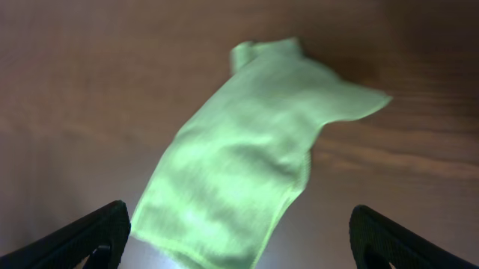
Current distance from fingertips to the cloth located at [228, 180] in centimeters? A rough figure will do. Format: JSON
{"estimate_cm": 16}
